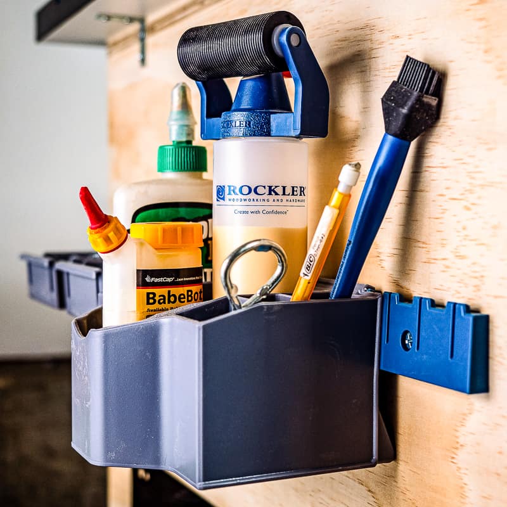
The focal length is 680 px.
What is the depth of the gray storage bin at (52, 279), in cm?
74.2
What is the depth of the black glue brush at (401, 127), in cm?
37.0
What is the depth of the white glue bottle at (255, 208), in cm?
42.6
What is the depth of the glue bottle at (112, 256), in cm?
41.6
